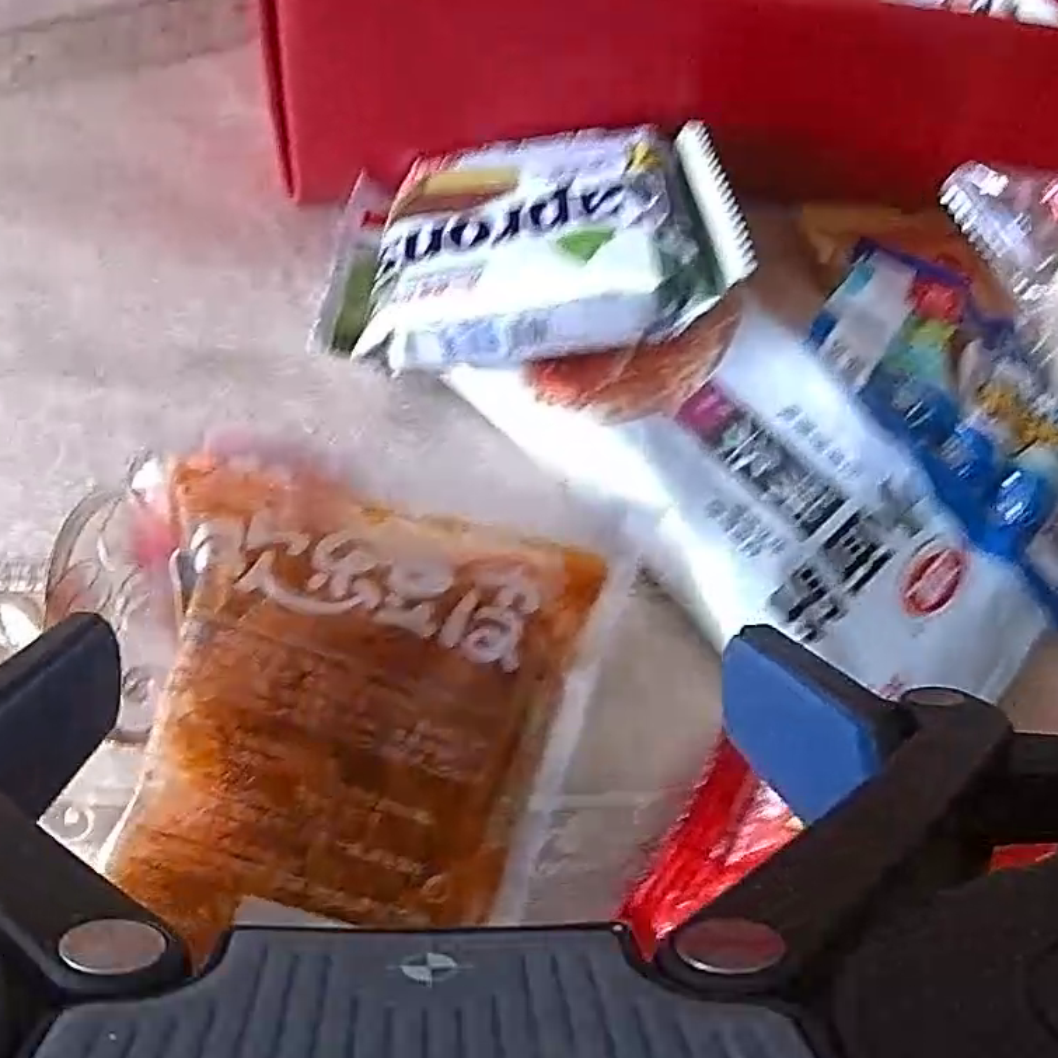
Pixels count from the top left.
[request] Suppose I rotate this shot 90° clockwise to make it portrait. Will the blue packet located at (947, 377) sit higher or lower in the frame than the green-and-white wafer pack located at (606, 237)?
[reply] lower
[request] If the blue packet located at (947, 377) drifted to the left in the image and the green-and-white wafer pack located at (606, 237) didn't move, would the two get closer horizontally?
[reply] yes
